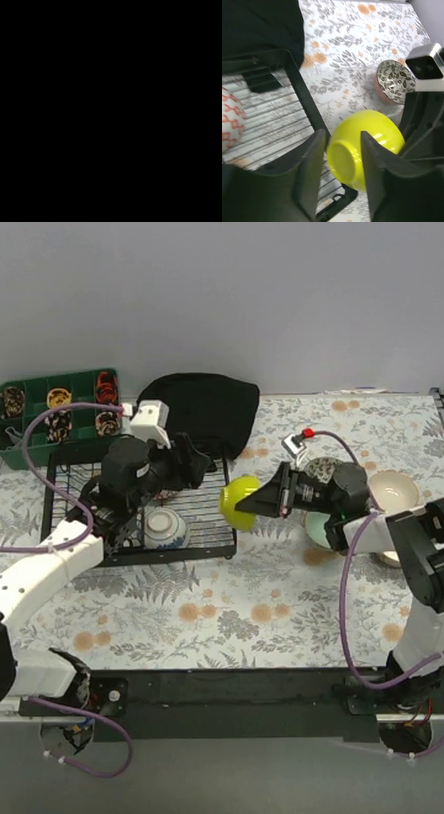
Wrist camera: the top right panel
Which is further into the scene, the point at x=364, y=186 or the point at x=279, y=139?
Answer: The point at x=279, y=139
how far away is the point at x=360, y=42 from the camera in this shot
Answer: 49.8 centimetres
Depth estimate for the point at x=329, y=66, please.
Answer: 43.1 centimetres
How far apart are the point at x=431, y=35 and the point at x=279, y=139 in real space, point to point?
Answer: 67.1 centimetres
So how far away from us is the point at x=392, y=10 in this picture?
Answer: 61.3 centimetres
If I'm looking through this camera, how far away is the point at x=279, y=76?
Answer: 37.6 centimetres
